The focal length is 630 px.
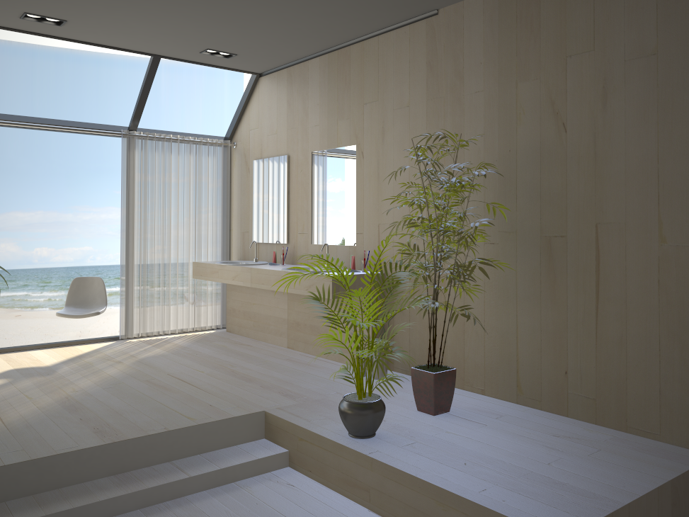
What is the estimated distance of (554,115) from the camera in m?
3.81

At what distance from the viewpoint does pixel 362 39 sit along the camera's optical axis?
519cm

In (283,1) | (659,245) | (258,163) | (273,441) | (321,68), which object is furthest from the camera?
(258,163)

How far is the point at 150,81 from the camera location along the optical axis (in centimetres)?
599

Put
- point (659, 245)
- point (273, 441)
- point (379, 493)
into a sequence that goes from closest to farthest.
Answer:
point (379, 493) → point (659, 245) → point (273, 441)

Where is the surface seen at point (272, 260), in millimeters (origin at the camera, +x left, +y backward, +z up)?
(693, -6102, -22)

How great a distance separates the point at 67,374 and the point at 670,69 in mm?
4626

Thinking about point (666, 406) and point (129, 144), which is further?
point (129, 144)

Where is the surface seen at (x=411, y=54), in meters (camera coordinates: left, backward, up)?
(-0.52, -4.76, 1.58)

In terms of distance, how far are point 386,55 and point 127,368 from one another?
3.27 meters

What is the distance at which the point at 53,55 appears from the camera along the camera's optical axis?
15.1 metres

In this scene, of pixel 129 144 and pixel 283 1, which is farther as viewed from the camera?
pixel 129 144

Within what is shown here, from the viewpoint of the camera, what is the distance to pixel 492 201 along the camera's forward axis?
421 cm

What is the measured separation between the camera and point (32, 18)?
190 inches

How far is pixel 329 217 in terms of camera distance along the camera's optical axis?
5.64 metres

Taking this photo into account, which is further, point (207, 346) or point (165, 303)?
point (165, 303)

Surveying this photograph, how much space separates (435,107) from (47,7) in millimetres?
2959

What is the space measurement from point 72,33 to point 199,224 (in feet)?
7.58

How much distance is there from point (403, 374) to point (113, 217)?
12774mm

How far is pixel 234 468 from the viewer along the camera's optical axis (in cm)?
354

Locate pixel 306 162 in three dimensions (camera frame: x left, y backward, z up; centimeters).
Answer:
(35, -588, 91)

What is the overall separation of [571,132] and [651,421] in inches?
66.5

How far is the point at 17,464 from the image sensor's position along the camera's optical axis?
311cm
